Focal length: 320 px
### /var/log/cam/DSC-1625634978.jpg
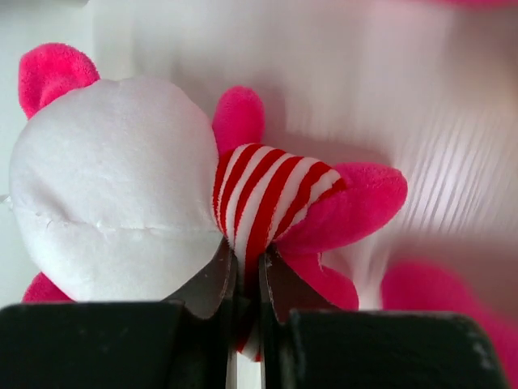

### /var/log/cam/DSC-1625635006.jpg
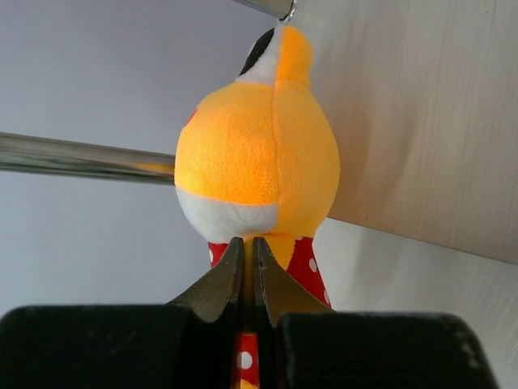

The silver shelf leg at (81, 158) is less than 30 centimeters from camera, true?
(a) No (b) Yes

b

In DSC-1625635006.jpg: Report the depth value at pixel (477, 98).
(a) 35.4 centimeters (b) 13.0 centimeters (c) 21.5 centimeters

b

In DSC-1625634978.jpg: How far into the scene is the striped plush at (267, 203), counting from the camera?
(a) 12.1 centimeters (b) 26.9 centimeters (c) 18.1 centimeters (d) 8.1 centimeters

a

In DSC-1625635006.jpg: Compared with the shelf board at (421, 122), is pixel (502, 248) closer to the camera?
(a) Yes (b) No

a

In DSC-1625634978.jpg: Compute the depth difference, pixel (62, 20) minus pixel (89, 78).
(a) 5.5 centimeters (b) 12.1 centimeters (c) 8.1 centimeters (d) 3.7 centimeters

c

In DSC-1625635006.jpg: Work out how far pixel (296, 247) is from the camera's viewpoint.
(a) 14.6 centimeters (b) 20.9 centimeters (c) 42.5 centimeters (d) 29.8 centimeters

a

